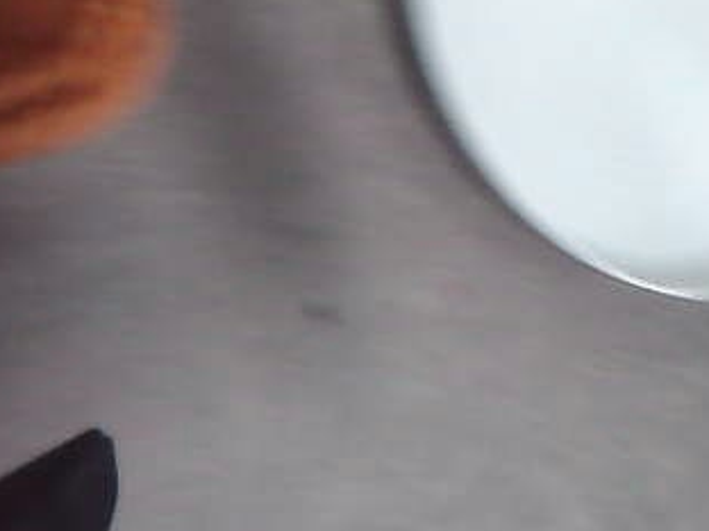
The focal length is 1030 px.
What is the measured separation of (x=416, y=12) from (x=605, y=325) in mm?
117

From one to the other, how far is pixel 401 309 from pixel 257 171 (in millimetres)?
57

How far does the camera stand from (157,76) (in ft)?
0.95

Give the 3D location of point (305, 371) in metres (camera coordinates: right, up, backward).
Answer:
(-0.013, -0.029, -0.290)

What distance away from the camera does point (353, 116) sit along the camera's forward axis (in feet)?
1.02

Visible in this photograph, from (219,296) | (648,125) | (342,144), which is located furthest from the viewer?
(648,125)

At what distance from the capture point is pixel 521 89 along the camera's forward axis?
330 millimetres

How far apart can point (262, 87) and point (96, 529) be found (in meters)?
0.19

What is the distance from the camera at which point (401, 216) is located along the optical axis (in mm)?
310

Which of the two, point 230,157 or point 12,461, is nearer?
point 12,461

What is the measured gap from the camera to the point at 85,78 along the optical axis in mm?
219

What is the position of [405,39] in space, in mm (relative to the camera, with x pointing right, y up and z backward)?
(16, 71, -321)

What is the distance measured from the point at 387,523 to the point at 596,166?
13.3cm

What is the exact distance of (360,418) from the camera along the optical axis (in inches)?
11.55

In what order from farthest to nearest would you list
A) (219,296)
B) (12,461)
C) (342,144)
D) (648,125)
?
(648,125)
(342,144)
(219,296)
(12,461)

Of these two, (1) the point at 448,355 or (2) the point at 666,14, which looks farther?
(2) the point at 666,14

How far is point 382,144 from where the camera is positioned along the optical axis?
0.31 m

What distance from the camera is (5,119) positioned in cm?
21.4

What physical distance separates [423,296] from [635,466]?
3.52 inches

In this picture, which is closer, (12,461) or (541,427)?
(12,461)

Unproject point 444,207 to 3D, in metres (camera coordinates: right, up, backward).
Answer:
(0.027, 0.018, -0.316)

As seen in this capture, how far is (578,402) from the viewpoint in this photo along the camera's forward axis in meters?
0.32

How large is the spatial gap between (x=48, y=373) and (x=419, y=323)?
100 millimetres
